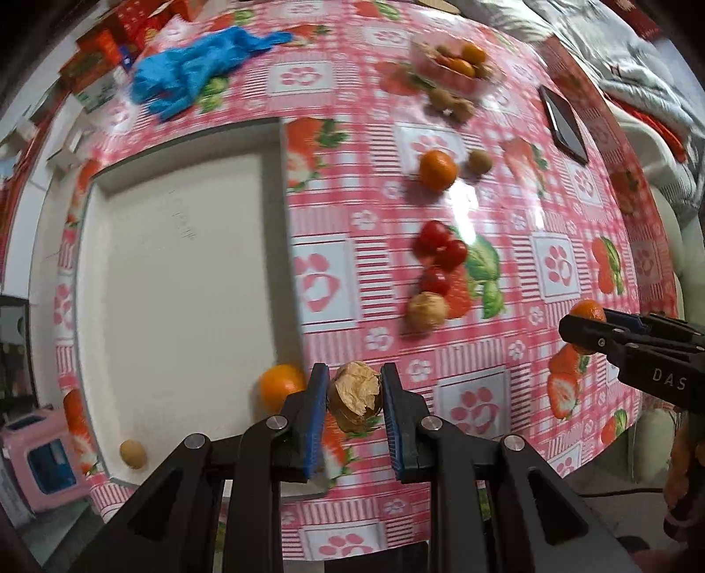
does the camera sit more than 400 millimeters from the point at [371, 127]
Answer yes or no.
No
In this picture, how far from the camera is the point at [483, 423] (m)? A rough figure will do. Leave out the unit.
0.20
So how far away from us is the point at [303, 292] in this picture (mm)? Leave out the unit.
199
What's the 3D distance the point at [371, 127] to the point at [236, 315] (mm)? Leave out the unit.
209
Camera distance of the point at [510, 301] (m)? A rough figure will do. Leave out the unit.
0.22
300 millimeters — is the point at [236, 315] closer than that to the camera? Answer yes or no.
Yes
